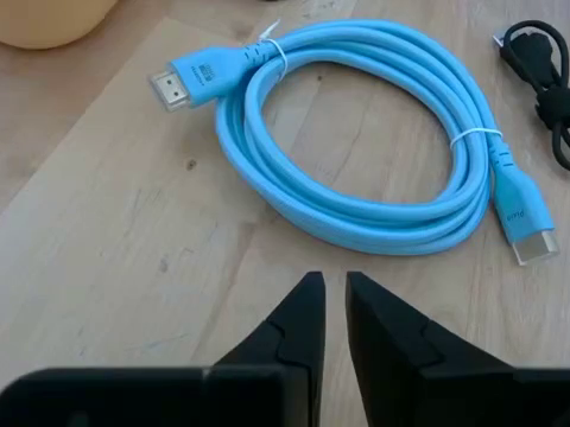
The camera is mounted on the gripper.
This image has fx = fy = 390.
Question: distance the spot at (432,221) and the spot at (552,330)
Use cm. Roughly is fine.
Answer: 7

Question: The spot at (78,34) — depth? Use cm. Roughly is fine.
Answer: 19

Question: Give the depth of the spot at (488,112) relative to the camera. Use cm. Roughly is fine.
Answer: 19

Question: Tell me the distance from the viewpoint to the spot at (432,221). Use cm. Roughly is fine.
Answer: 16

